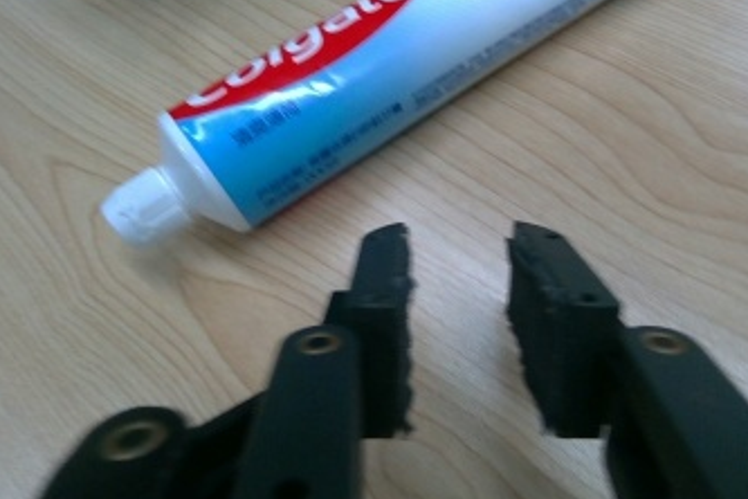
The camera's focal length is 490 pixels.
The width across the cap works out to 2 cm.
